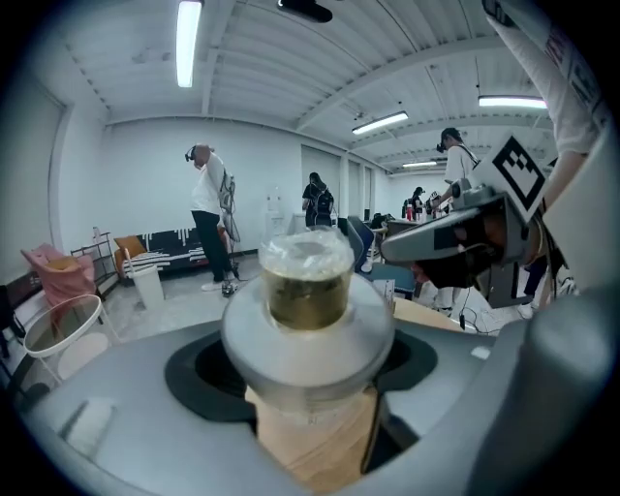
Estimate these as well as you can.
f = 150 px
Please tell me the depth of pixel [268, 148] as seen from the camera. Round it. 9 feet.
Less than 6.4 feet from the camera: is that where pixel [426, 148] is? No.
what depth is pixel [254, 183] at
Round it. 9 feet.
depth of pixel [402, 173]
Round it. 17 feet.
Is pixel [424, 314] less than 2.9 feet from the camera? Yes.
Depth to pixel [297, 141], please. Round it. 10 feet.
Tell me the distance from the viewpoint to pixel [280, 175]. Round it. 10 feet.
